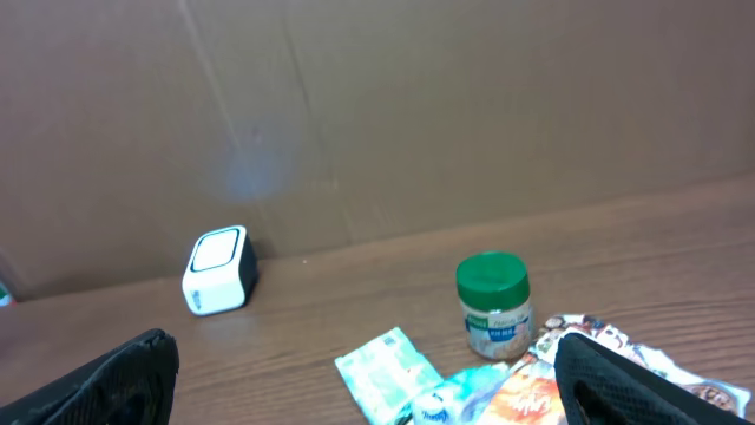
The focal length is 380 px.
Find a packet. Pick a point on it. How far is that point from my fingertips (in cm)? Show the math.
Where the fingertips would meet: at (373, 351), depth ≈ 9.5 cm
Packet: at (386, 371), depth ≈ 35.9 cm
Forward = object depth - fingertip depth = 35.9 - 9.5 = 26.4 cm
Right of the fingertips ≈ 1.2 cm
Down from the fingertips ≈ 11.6 cm
Straight-line distance = √(forward² + right² + down²) = √(26.4² + 1.2² + 11.6²) = 28.9 cm
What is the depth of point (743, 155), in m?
0.542
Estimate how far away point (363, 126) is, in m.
0.594
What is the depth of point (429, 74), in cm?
55.2
